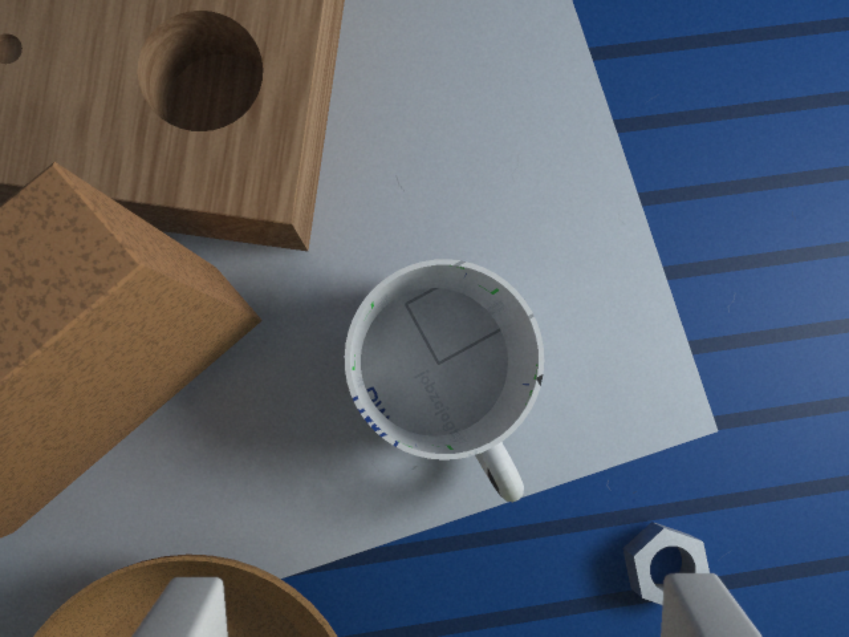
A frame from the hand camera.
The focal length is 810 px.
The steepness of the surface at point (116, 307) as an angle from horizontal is 90 deg.
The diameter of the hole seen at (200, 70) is 2 in.
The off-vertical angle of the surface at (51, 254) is 90 deg.
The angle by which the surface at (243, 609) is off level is 0 deg.
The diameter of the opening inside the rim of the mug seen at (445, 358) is 3 in.
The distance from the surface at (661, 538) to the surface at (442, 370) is 5 in.
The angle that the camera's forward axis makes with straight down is 5 deg.
